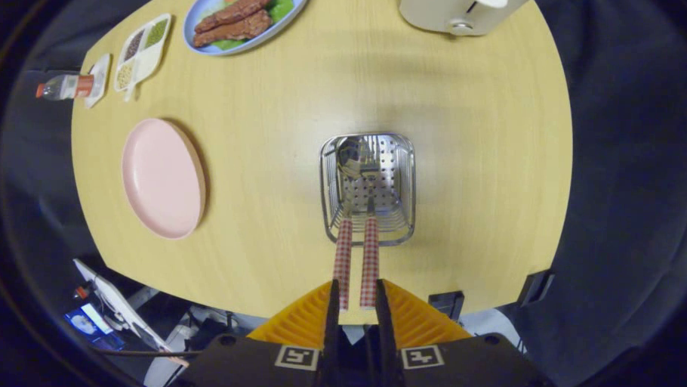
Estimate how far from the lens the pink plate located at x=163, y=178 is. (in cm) It's 32.1 centimetres away.
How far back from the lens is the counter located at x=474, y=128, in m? About 0.262 metres from the camera.
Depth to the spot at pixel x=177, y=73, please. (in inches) Maybe 10.9 inches.
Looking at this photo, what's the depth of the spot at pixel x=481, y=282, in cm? It's about 31.7 centimetres away.
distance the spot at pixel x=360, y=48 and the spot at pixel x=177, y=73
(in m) I'd say 0.296 metres.
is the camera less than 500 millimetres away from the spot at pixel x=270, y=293 yes
